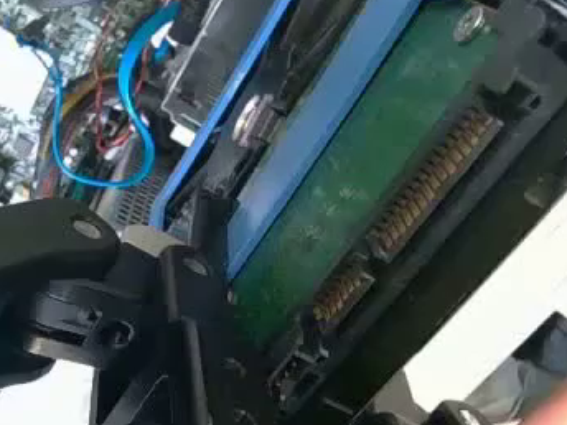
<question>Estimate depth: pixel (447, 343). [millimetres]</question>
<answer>536 mm.</answer>
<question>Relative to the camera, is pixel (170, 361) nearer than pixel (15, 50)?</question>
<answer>Yes.</answer>
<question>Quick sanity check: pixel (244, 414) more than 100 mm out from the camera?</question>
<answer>No.</answer>
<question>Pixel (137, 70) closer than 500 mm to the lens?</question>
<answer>Yes.</answer>
